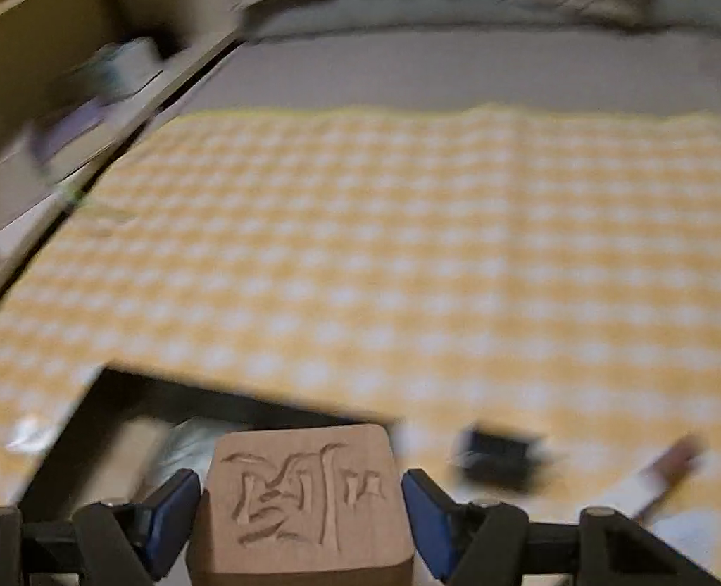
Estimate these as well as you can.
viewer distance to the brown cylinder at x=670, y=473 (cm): 24.5
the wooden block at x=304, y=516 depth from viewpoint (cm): 11.7
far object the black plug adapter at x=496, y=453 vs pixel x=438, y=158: pixel x=438, y=158
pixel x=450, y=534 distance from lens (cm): 9.5
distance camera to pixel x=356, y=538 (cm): 11.1
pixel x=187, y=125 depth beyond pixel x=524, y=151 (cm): 16.2
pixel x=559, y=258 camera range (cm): 40.5
